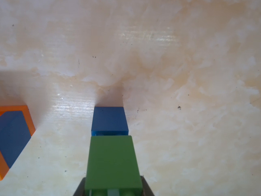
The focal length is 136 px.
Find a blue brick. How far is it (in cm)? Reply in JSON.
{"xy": [109, 120], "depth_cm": 12.1}
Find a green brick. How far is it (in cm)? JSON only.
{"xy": [112, 161], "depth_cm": 7.4}
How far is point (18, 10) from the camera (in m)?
0.106
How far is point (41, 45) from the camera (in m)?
0.118
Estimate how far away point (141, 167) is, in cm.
19.4
